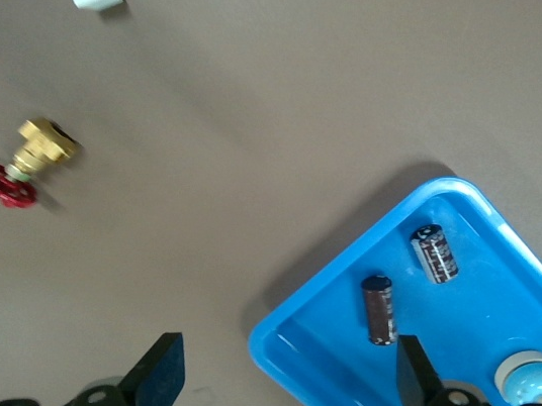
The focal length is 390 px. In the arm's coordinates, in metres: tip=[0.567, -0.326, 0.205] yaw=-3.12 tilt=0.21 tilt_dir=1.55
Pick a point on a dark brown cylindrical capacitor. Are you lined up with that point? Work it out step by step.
Dark brown cylindrical capacitor: pixel (377, 287)
Going straight down, the gripper lands at: (305, 212)
Error right in the picture ~ 0.066 m
Error up in the picture ~ -0.065 m
Picture right, in the arm's axes = (cos(yaw), sin(yaw)) = (cos(-3.12), sin(-3.12)) = (-1.000, -0.022)
Picture up, in the arm's axes = (-sin(yaw), cos(yaw)) = (0.022, -1.000)
Move = error right * picture right + error up * picture up = 0.066 * (-1.000, -0.022) + (-0.065) * (0.022, -1.000) = (-0.067, 0.064) m
Goal = tip + move = (0.567, -0.326) + (-0.067, 0.064) = (0.500, -0.262) m
Distance to move = sqrt((-0.067)**2 + 0.064**2) = 0.093 m
Lined up (within 0.02 m)? 0.093 >= 0.02, so no
